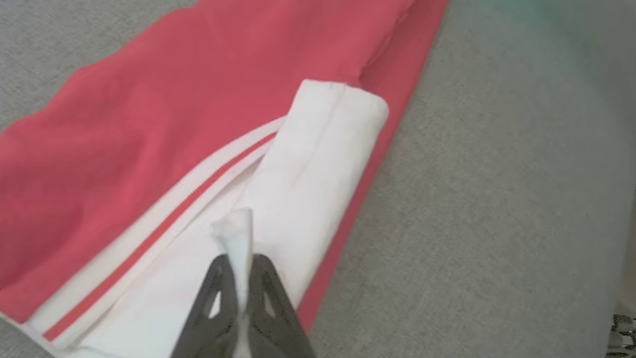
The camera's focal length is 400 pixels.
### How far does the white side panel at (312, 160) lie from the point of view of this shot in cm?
approximately 16.3 cm

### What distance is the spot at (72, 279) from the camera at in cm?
approximately 13.2 cm

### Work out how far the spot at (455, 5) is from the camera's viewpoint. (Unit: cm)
approximately 34.4 cm

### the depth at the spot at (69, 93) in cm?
approximately 16.3 cm

